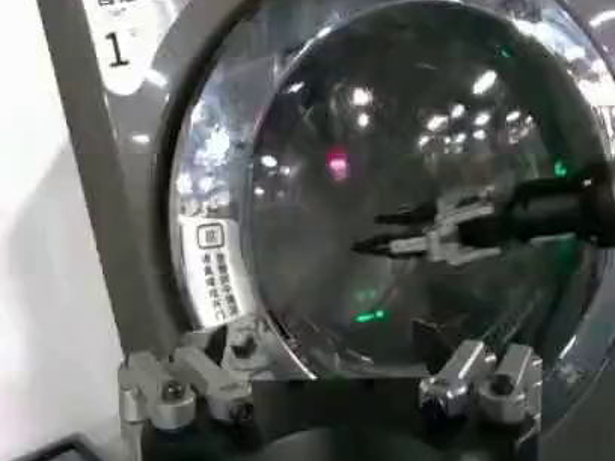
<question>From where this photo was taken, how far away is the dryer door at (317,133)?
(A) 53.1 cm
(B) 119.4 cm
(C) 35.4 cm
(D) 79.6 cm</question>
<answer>(A) 53.1 cm</answer>
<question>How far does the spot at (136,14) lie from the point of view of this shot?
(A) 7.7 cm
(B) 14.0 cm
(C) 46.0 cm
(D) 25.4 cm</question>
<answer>(C) 46.0 cm</answer>
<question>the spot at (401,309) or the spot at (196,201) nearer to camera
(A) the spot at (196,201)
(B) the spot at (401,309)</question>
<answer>(A) the spot at (196,201)</answer>
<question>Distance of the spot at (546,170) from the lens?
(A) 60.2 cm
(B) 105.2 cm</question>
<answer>(A) 60.2 cm</answer>
